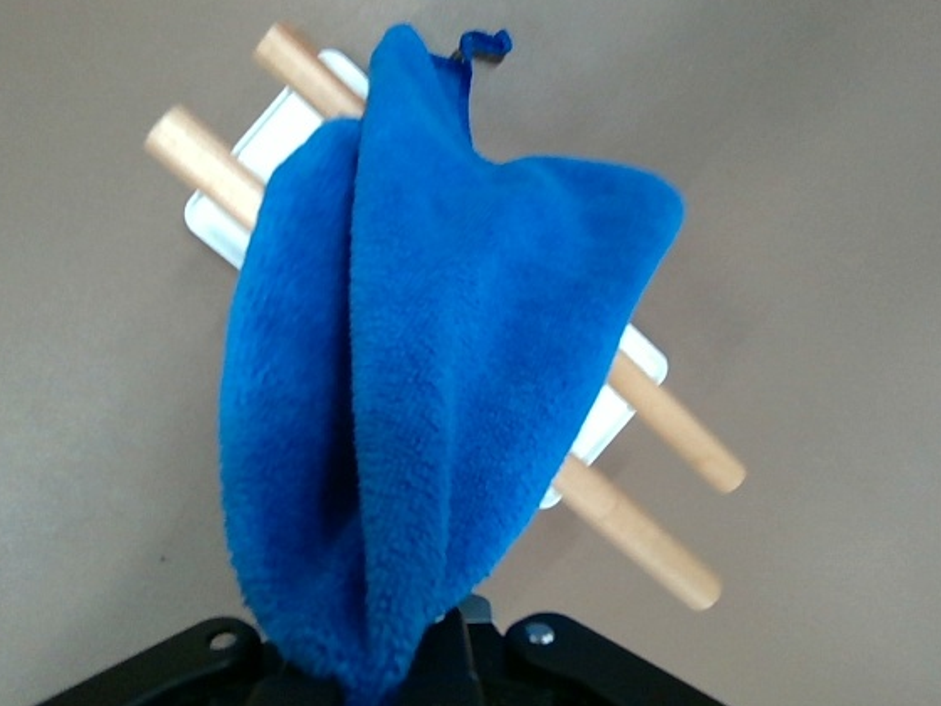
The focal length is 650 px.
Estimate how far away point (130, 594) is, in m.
0.324
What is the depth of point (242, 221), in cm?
18.0
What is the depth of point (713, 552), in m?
0.378
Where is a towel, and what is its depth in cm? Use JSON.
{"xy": [436, 295], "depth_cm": 14.5}
